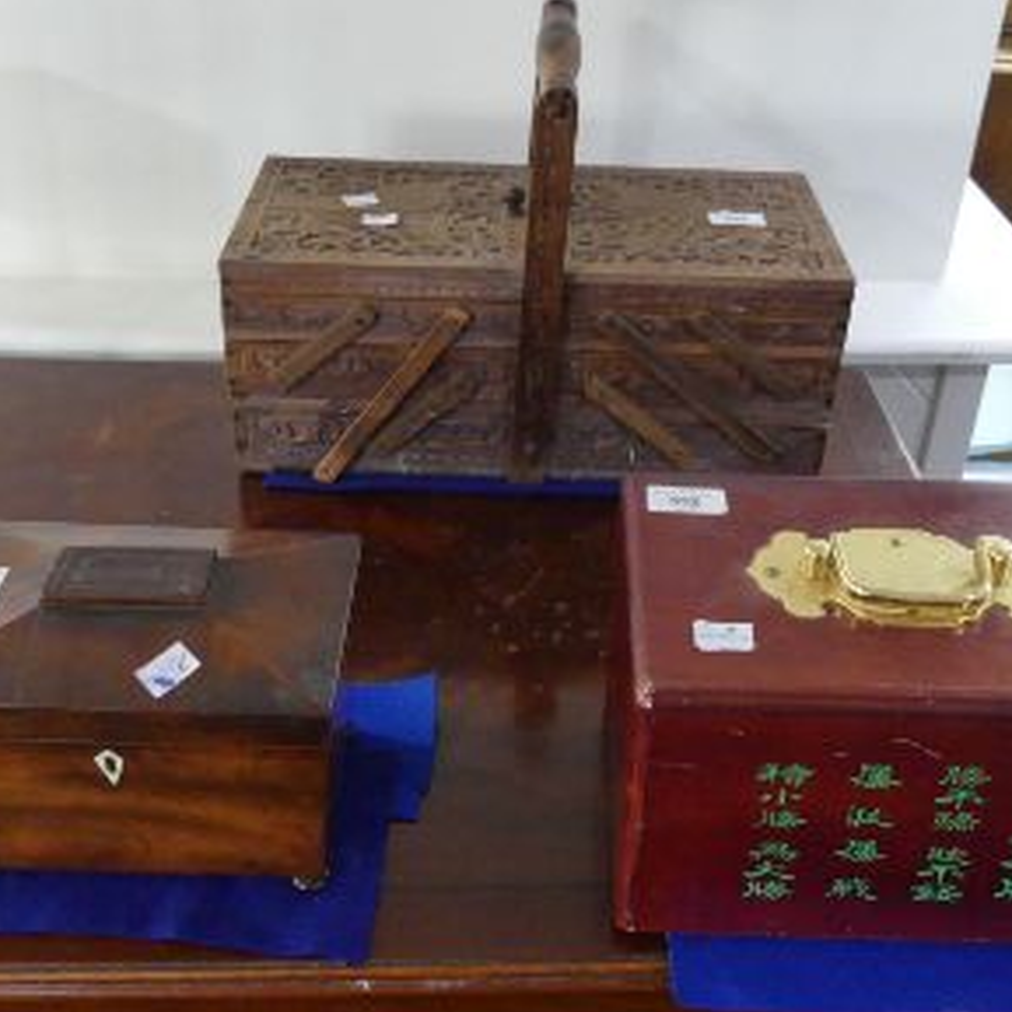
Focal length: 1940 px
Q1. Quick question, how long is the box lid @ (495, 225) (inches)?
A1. 14.5 inches.

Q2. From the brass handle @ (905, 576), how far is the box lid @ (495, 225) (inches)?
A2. 15.7 inches.

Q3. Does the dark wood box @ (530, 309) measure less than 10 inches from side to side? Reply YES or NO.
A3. NO.

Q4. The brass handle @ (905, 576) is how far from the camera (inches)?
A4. 36.4 inches.

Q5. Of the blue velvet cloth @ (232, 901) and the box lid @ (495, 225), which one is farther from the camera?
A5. The box lid.

